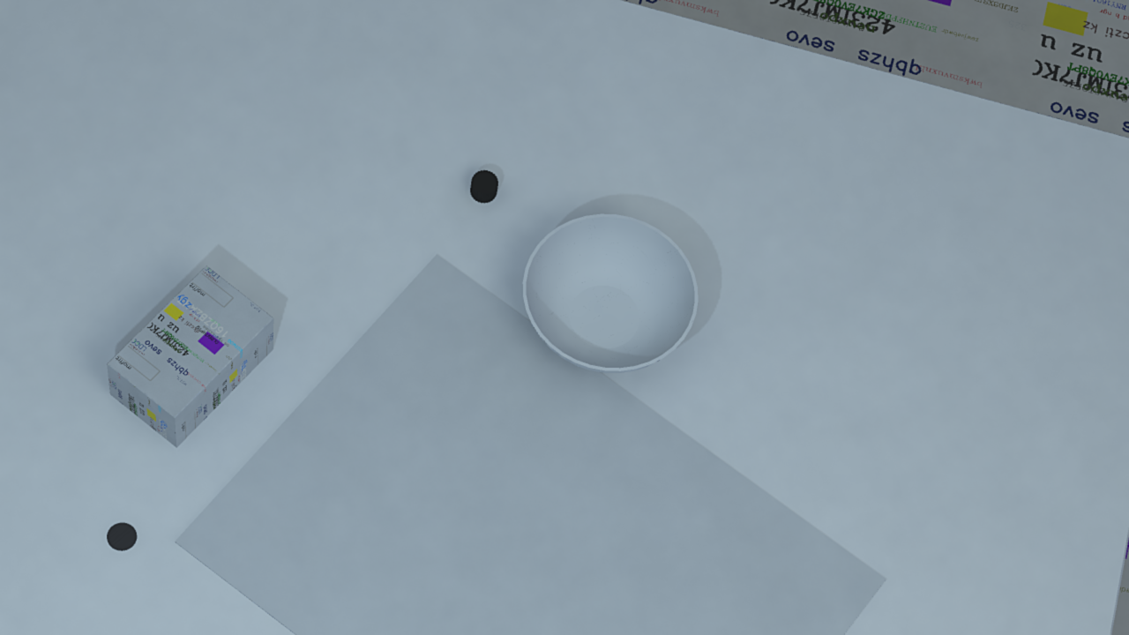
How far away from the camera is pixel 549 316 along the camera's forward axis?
8.269ft

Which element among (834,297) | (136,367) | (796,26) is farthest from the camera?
(796,26)

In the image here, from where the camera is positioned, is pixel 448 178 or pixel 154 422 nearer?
pixel 154 422

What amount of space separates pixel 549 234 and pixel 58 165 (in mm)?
452

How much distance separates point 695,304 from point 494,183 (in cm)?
22.6

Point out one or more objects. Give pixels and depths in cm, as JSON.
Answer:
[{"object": "bowl", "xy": [609, 293], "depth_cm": 254.6}, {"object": "cap", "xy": [484, 186], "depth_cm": 256.9}]

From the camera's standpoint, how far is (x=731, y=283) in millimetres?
2569

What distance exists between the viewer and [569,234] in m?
2.525

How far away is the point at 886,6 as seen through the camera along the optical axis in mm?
3768

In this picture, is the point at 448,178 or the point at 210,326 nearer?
the point at 210,326

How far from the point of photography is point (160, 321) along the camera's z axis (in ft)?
7.960

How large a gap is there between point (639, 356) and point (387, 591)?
0.313 meters

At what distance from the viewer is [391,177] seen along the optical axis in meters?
2.584

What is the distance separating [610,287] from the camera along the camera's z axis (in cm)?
254.9

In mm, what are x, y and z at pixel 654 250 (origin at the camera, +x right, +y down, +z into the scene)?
(80, -60, 2535)

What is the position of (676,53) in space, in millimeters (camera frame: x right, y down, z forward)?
(106, -250, 2675)

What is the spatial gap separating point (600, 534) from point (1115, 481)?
18.43 inches

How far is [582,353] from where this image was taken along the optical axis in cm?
251.2
